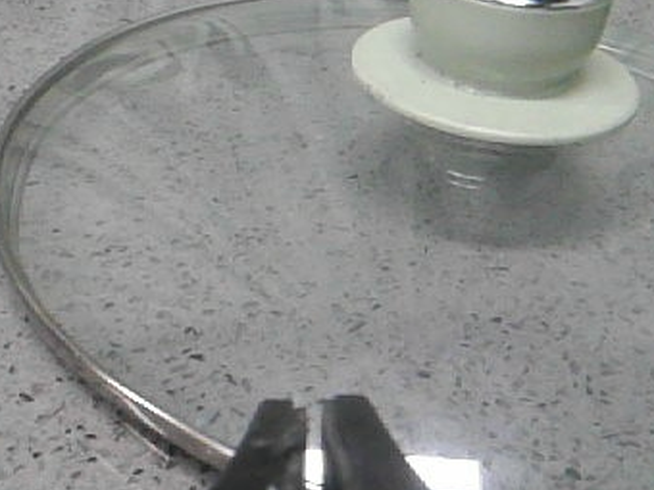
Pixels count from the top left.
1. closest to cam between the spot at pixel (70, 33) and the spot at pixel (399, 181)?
spot at pixel (399, 181)
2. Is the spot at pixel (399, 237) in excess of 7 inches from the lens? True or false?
True
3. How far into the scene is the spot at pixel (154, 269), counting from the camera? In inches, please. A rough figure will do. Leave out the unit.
9
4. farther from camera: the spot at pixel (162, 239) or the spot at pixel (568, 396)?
spot at pixel (162, 239)
